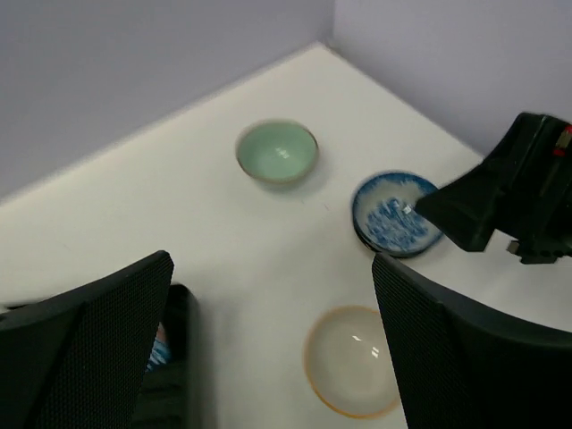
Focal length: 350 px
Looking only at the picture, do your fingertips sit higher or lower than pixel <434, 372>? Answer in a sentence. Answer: The fingertips are higher in the picture.
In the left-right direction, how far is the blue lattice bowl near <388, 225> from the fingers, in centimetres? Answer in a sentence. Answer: The sideways correction needed to align the end effector with the blue lattice bowl near <388, 225> is 14.3 cm right.
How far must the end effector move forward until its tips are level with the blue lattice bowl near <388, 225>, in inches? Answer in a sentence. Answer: In the gripper's forward direction, the gap from the tips to the blue lattice bowl near <388, 225> measures 8.4 in.
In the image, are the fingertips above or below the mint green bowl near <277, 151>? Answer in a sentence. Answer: The fingertips appear below the mint green bowl near <277, 151> in the image.
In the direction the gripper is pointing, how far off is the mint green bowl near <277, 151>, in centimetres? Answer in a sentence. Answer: The mint green bowl near <277, 151> lies ahead of the gripper tips, along the gripper axis, by 35.0 cm.
